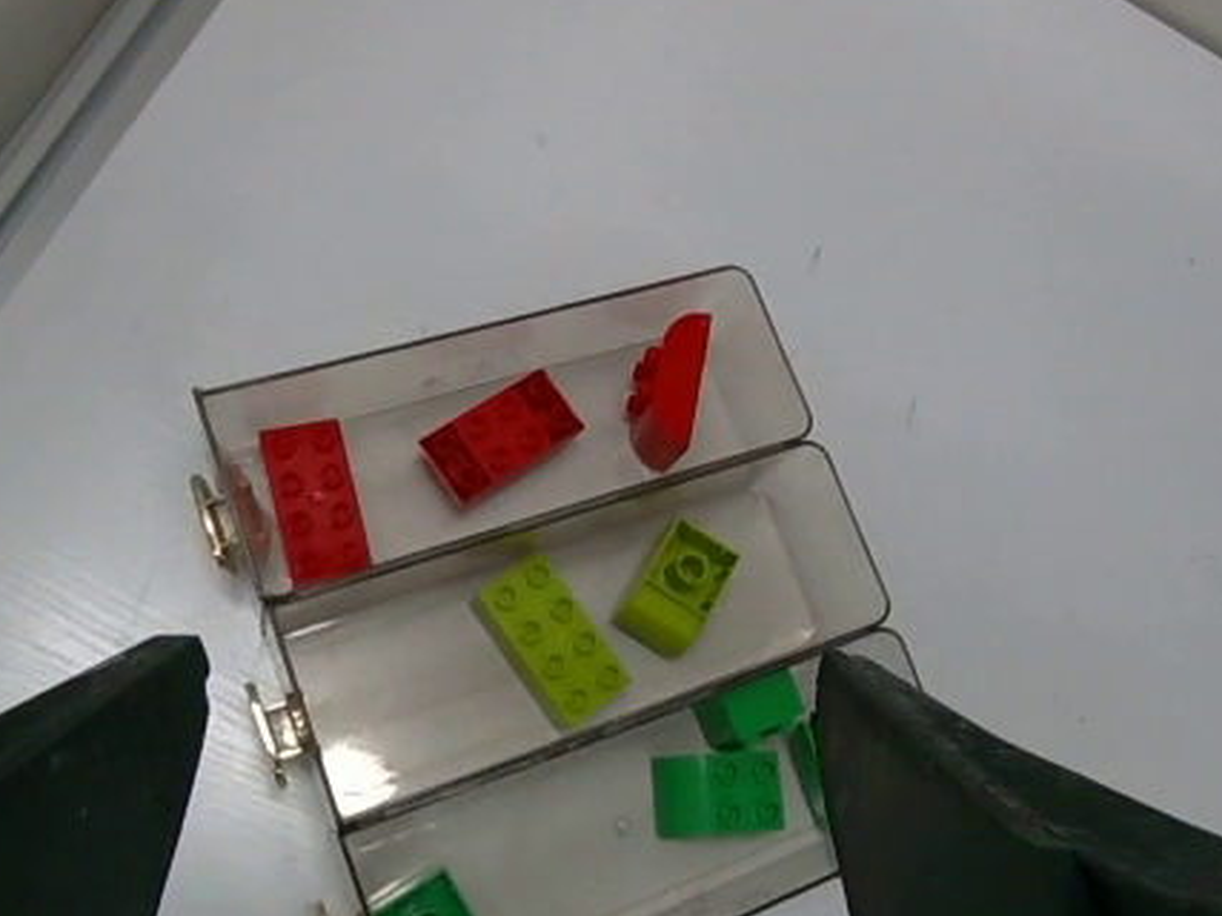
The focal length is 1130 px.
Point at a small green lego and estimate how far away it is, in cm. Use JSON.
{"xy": [705, 791], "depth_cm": 43.8}
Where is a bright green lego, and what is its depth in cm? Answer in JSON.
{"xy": [559, 654], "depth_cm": 43.5}
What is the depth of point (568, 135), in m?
0.53
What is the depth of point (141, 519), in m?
0.43
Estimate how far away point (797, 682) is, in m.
0.47
